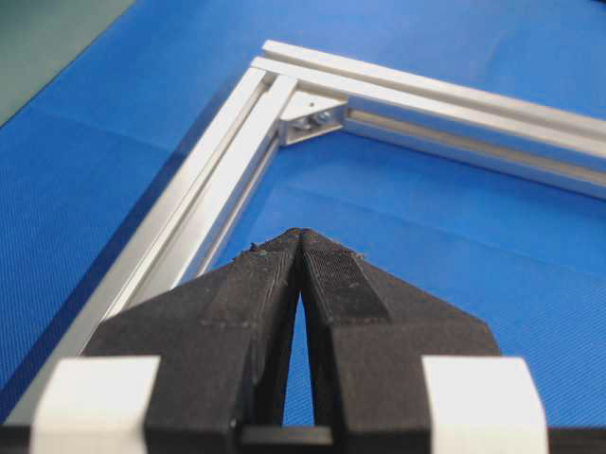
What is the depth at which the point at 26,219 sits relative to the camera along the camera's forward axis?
0.947ft

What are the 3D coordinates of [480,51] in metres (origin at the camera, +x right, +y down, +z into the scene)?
(0.125, -0.114, 0.400)

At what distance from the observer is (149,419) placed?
0.062m

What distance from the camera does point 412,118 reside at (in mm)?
327

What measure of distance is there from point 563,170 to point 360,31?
16.7 centimetres

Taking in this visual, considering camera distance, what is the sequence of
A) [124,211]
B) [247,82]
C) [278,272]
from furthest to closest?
[247,82] > [124,211] > [278,272]

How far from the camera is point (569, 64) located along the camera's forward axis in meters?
0.397

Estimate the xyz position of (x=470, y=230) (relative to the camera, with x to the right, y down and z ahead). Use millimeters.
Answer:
(89, 4, 300)

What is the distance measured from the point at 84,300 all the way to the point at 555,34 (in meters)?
0.357

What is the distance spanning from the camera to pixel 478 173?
0.327 meters

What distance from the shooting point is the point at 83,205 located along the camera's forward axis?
29.6 cm

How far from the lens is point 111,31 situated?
39.4 centimetres

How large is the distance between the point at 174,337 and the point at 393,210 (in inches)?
9.47

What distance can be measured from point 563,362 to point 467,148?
12.3 centimetres

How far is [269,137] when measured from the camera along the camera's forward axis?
31.0cm

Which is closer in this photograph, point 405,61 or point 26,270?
point 26,270

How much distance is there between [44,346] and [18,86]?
0.180 meters

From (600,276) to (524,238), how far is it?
0.039 m

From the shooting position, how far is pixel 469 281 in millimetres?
280

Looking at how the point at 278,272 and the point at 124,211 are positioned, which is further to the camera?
the point at 124,211

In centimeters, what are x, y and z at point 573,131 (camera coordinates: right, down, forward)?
(14.9, -4.8, 31.8)

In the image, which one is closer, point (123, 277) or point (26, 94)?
point (123, 277)

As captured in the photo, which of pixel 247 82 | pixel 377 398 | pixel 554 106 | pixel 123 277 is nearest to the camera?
pixel 377 398
